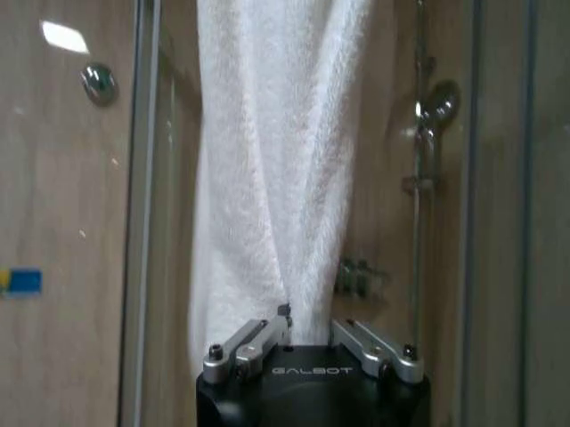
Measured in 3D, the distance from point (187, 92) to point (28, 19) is 0.427 m.
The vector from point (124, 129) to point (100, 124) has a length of 0.064 m.
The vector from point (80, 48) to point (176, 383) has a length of 0.808 m.
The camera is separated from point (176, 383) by 0.921 m.
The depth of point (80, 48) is 0.826 m.
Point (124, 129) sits 0.860 m from the camera.
